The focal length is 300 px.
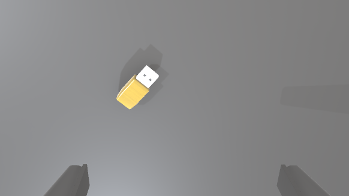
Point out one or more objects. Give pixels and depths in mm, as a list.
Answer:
- USB stick (136, 88): 223 mm

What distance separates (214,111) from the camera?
0.25m

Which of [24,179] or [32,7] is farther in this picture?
[24,179]

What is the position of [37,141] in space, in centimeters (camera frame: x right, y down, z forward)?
(-11.6, 3.6, 25.2)

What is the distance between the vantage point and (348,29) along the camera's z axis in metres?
0.22

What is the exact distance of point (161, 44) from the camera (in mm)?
220

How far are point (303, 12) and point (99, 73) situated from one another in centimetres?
15.4

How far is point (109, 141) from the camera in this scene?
0.26 metres

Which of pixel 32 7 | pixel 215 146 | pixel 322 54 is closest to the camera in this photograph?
pixel 32 7

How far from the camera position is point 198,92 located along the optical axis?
9.37 inches

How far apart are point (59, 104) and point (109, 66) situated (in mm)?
52

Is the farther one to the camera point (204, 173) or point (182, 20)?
point (204, 173)

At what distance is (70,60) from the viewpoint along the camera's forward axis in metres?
0.22

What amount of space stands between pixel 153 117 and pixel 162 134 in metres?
0.02

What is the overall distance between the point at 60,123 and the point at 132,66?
0.08m

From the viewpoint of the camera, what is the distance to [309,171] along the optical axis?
0.905 ft

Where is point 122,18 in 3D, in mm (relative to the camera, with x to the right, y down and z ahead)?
(-37, -56, 211)

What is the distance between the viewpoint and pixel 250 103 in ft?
0.80
